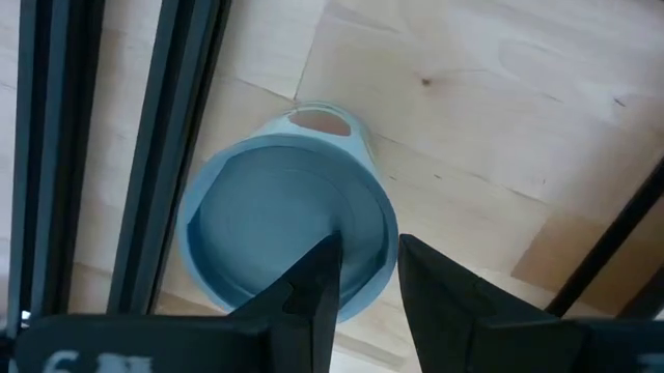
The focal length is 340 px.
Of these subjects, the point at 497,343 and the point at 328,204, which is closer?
the point at 497,343

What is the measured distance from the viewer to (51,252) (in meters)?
0.182

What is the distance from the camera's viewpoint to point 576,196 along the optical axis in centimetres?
17.6

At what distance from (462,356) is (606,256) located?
182mm

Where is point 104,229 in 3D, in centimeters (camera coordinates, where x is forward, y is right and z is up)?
(18.5, -12.8, -2.2)

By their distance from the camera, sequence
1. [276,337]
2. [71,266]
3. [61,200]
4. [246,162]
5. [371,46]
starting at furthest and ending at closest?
[71,266] > [61,200] > [371,46] > [246,162] > [276,337]

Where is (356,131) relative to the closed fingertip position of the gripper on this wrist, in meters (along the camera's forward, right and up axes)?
(0.046, 0.000, 0.046)

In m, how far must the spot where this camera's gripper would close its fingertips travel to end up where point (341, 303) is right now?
0.020

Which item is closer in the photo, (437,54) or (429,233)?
(437,54)

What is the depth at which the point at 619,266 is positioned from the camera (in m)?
0.191

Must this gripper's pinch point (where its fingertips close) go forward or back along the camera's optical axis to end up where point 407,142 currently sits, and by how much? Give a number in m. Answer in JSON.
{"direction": "forward", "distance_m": 0.059}

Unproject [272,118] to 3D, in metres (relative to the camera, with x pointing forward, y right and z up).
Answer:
(0.165, -0.031, 0.035)

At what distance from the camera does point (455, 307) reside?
0.064 metres

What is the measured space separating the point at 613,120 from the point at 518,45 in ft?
0.204

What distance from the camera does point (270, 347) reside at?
0.118 ft

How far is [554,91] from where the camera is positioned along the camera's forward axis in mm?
157

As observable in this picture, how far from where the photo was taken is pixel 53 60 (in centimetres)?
14.4

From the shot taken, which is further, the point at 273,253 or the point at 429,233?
the point at 429,233

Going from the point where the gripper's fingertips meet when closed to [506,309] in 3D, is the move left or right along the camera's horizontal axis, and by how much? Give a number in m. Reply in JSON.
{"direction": "right", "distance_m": 0.021}

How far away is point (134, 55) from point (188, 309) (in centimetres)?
14.9

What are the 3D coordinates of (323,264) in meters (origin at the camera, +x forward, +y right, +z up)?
(0.081, -0.003, -0.018)

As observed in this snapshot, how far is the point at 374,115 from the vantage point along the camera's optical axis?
16.4 centimetres

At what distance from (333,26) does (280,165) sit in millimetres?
83

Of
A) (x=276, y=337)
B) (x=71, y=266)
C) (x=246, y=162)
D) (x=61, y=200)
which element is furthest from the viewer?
(x=71, y=266)

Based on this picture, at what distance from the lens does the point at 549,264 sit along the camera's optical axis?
0.630ft

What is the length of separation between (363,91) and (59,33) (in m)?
0.133

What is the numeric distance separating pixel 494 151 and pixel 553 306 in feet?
0.359
